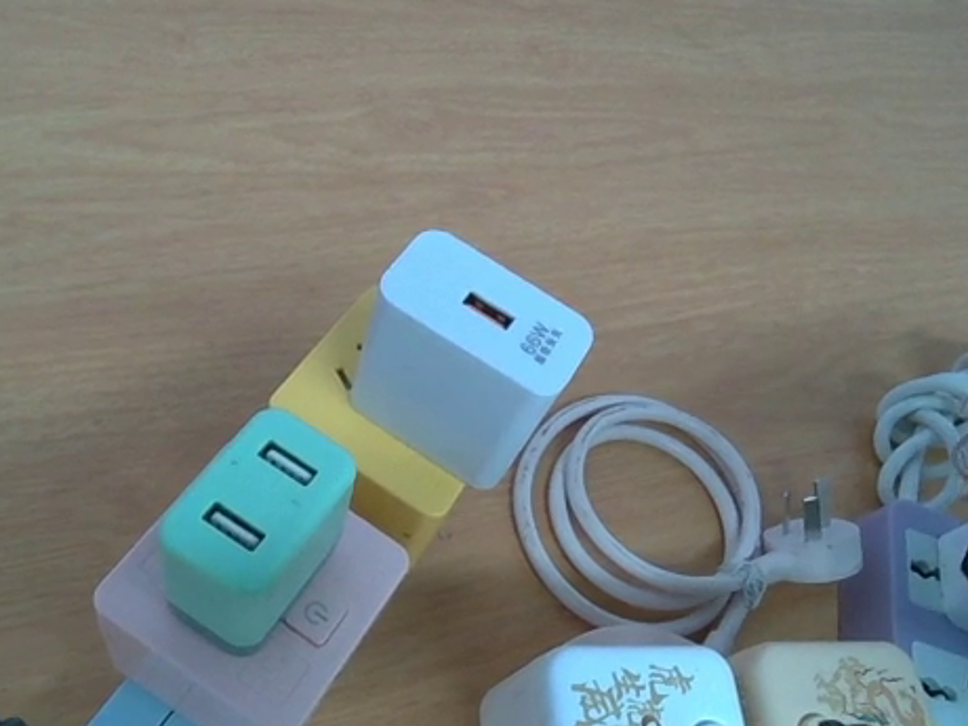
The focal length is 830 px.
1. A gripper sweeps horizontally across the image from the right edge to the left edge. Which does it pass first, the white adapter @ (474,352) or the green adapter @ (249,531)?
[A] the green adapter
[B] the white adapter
[B] the white adapter
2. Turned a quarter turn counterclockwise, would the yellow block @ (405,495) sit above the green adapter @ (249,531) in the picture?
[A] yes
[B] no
[A] yes
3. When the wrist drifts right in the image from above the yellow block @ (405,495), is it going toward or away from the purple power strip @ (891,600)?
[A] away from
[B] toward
[B] toward
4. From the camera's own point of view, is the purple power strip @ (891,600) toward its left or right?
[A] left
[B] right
[B] right
